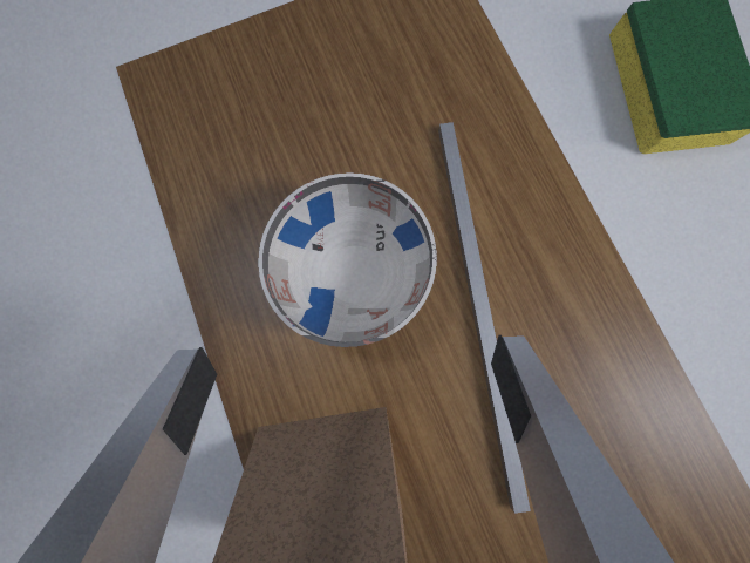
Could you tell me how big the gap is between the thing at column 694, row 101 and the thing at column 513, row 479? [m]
0.120 m

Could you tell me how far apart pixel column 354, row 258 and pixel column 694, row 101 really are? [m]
0.229 m

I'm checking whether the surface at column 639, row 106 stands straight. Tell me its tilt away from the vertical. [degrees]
0°

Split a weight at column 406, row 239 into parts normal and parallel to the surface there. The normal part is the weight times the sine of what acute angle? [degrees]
32°

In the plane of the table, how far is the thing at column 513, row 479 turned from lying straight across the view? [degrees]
82°

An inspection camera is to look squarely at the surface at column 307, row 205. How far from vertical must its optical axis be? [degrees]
75°

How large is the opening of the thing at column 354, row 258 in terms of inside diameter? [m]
0.087 m

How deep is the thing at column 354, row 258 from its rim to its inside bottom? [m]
0.046 m

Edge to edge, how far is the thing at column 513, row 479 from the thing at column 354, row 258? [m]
0.034 m

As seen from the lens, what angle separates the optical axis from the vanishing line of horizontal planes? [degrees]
80°

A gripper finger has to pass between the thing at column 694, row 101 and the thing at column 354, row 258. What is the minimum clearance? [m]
0.162 m

